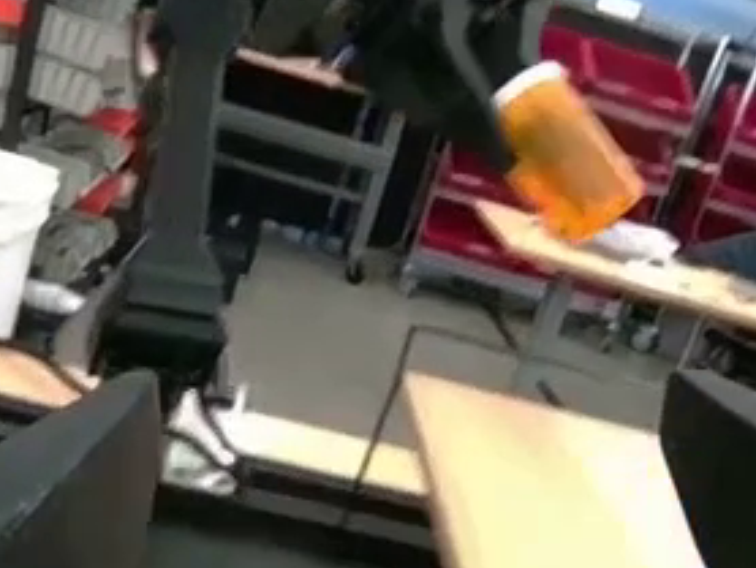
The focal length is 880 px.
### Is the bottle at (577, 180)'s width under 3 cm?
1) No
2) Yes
1

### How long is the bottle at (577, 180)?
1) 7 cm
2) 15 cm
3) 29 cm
1

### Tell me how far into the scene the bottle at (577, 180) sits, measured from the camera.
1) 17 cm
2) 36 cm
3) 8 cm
2

